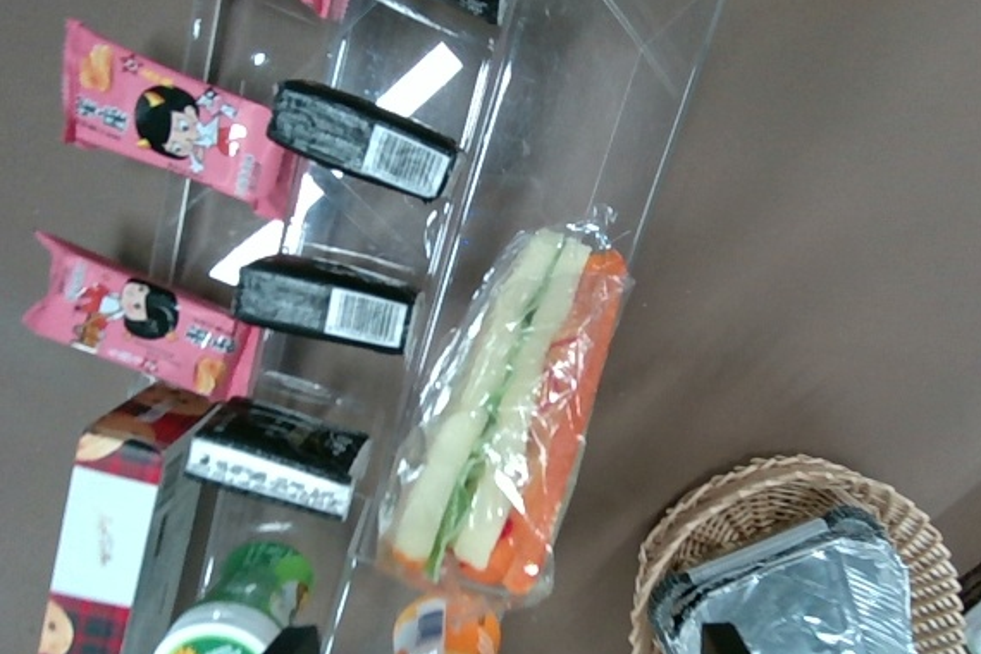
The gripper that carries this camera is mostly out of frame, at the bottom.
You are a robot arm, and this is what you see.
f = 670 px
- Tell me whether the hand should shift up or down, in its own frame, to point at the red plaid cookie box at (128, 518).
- Down.
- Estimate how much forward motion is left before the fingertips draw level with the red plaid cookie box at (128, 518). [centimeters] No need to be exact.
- Approximately 18 centimeters.
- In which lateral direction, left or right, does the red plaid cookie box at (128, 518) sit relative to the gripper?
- Left.
